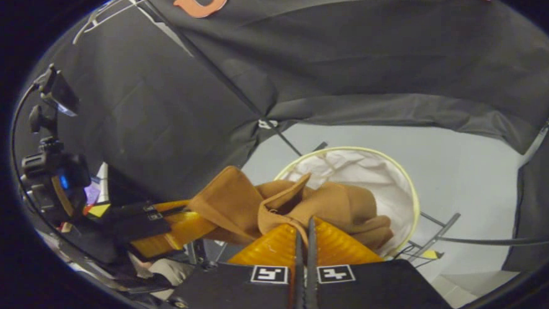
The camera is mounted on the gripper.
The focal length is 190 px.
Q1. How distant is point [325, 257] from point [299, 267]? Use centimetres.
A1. 1.7 centimetres

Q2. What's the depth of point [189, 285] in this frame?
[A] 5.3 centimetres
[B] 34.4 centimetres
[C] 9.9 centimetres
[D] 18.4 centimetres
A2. [A]

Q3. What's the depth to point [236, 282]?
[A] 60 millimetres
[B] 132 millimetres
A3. [A]

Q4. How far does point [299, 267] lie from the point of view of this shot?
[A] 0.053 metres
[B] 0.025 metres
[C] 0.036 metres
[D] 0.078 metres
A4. [D]

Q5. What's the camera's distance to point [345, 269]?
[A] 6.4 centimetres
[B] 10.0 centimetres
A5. [A]

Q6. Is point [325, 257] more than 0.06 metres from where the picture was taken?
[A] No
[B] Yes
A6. [B]

